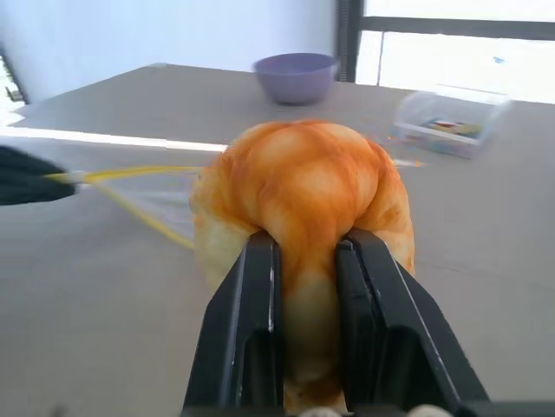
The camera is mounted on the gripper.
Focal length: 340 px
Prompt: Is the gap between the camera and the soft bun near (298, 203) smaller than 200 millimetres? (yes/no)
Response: yes

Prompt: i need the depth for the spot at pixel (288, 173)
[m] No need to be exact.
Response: 0.08 metres

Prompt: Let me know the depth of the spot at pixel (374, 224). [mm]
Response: 90 millimetres

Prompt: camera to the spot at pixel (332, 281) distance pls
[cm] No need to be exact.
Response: 7 centimetres

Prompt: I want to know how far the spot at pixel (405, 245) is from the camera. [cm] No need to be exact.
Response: 10 centimetres

